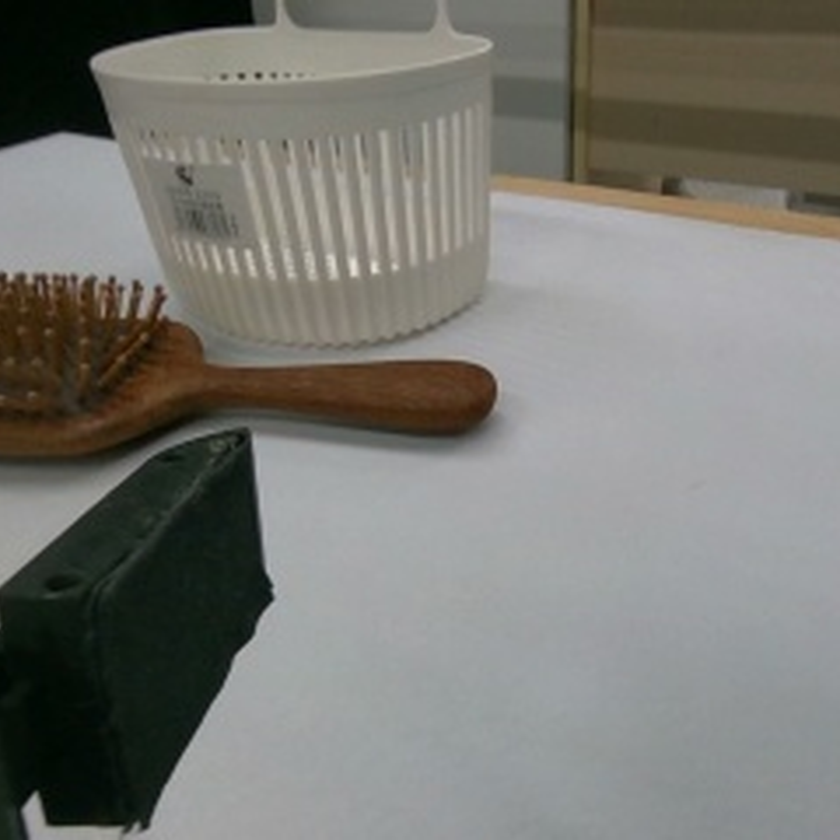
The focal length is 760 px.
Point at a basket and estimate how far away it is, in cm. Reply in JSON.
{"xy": [302, 134], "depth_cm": 24.9}
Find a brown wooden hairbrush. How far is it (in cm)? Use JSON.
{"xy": [36, 365], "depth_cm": 24.4}
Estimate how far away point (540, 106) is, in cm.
146.9
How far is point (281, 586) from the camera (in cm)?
19.7
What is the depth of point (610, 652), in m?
0.176
